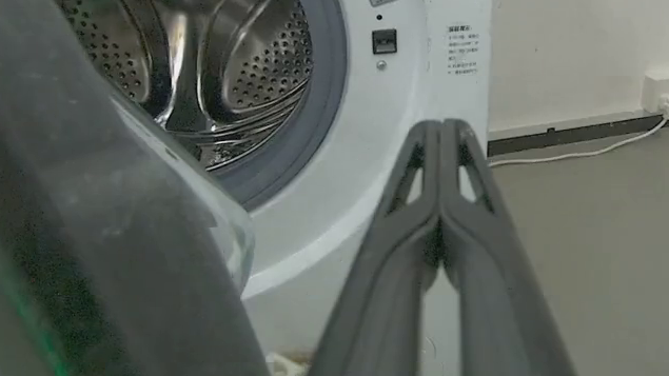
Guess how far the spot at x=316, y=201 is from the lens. 52.7 cm.
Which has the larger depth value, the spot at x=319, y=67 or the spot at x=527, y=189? The spot at x=527, y=189.
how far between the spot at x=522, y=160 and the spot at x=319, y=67 81.6 cm.
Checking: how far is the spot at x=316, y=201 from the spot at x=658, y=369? 54.1 cm.
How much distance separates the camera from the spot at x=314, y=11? 42.5 cm.
